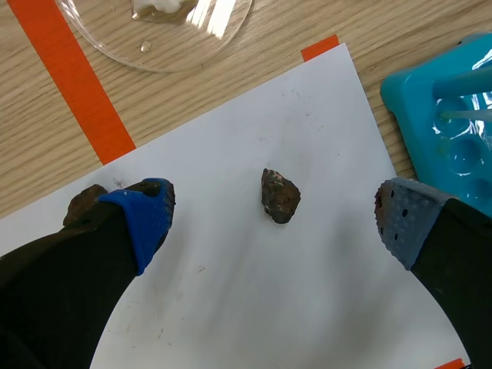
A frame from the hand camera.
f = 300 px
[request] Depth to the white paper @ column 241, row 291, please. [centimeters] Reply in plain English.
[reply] The camera depth at the white paper @ column 241, row 291 is 17.3 centimeters.
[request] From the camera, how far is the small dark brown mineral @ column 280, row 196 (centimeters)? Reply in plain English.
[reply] The distance between the lens and the small dark brown mineral @ column 280, row 196 is 14.5 centimeters.
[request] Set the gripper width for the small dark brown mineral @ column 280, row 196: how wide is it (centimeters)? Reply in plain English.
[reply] From the image, the width of the small dark brown mineral @ column 280, row 196 is estimated at 1.8 centimeters.
